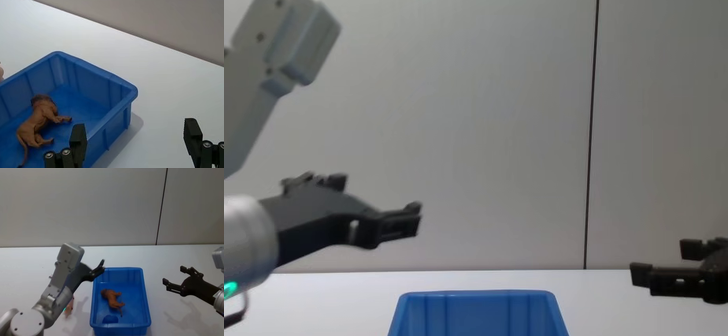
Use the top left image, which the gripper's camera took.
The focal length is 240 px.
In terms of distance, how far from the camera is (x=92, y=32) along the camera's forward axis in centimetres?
60.5

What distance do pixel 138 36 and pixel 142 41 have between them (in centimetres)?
3.5

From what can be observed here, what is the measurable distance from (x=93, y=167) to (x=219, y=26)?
351 millimetres

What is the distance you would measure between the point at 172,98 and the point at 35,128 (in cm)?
23.2

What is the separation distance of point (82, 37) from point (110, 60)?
0.124m

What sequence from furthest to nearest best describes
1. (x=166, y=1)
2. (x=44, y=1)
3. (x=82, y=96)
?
(x=44, y=1)
(x=166, y=1)
(x=82, y=96)

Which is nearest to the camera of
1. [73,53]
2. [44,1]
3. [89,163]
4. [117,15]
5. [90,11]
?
[89,163]

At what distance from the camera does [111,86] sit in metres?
0.361

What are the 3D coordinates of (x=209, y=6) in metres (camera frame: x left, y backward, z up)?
(-0.192, -0.439, 0.151)

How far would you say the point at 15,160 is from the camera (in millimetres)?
339

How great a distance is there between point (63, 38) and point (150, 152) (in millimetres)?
377

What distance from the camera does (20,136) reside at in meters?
0.346

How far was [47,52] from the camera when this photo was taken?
55.1cm

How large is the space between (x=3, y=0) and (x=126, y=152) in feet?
2.274

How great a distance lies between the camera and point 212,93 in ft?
1.386

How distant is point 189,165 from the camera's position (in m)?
0.323

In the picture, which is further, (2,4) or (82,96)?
(2,4)

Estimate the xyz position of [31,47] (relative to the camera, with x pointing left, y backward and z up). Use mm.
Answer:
(191, -568, 87)

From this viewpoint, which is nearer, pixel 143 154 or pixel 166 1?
pixel 143 154

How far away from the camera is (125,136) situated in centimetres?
36.3

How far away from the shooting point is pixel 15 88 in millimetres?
375

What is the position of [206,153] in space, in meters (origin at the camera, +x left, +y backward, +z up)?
(-0.058, -0.144, -0.043)

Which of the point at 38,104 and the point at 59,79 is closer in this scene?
the point at 38,104
